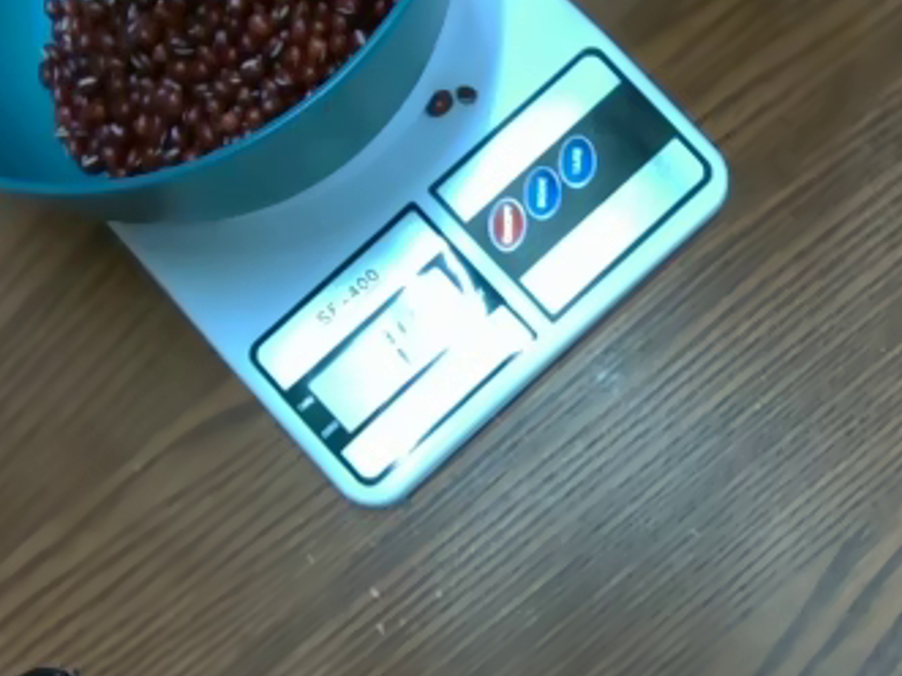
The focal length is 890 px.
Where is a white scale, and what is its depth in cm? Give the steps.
Position in the image: (393, 295)
Edges: (240, 377), (614, 47)
Apparent size = √((614 - 240)² + (377 - 47)²) = 499 px
Physical size ≈ 15.1 cm
Depth = focal length × physical size / apparent size = 890 × 15.1 / 499 = 26.9 cm
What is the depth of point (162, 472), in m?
0.281
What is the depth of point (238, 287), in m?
0.266
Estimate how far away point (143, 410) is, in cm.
28.5
